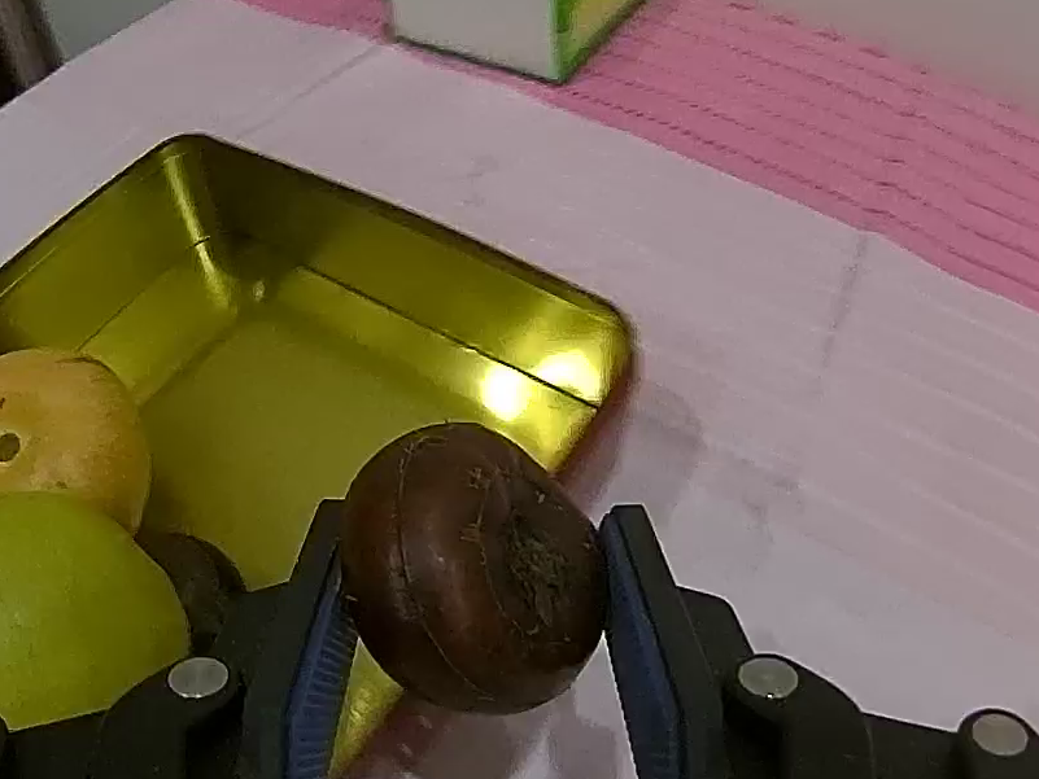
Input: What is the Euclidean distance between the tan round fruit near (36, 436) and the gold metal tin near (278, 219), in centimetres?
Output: 11.1 cm.
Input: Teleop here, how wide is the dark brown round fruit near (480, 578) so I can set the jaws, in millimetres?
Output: 41 mm.
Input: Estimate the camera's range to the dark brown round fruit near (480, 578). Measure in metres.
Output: 0.094 m.
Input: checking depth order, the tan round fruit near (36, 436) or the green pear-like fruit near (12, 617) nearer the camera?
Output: The green pear-like fruit.
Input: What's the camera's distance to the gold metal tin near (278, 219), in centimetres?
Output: 25.8 cm.
